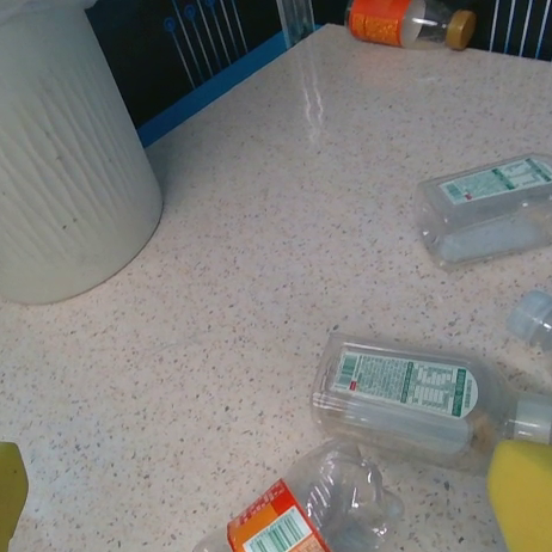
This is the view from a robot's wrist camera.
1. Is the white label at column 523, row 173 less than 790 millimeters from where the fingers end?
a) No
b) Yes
b) Yes
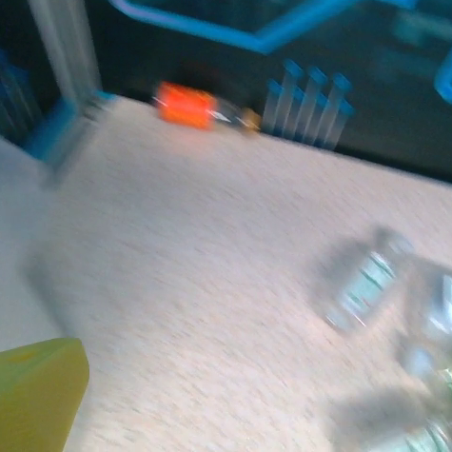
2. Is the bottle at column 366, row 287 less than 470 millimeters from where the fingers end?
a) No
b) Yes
b) Yes
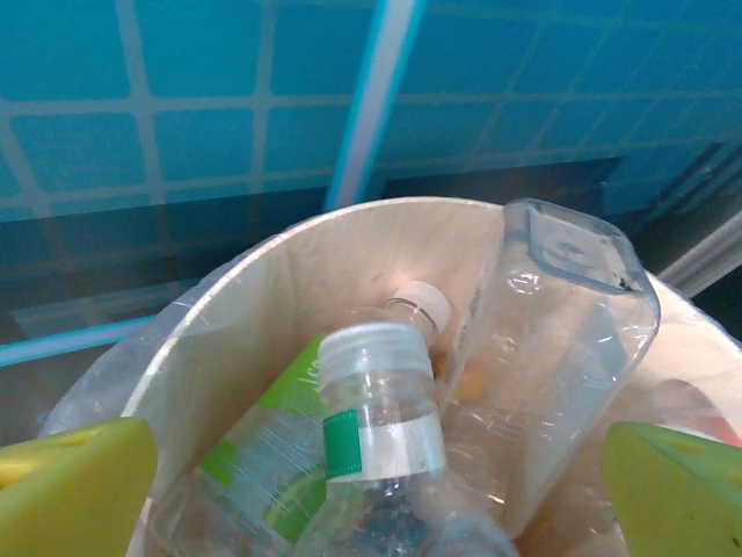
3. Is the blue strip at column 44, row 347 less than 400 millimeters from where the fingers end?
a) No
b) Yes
b) Yes
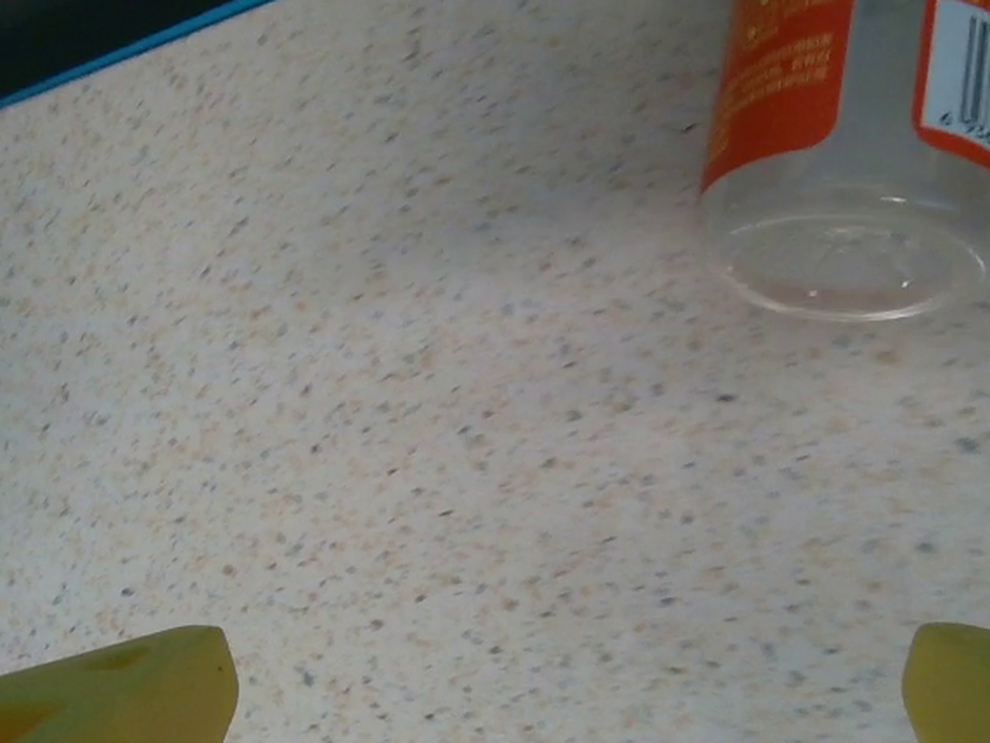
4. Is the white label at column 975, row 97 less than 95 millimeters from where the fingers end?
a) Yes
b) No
b) No
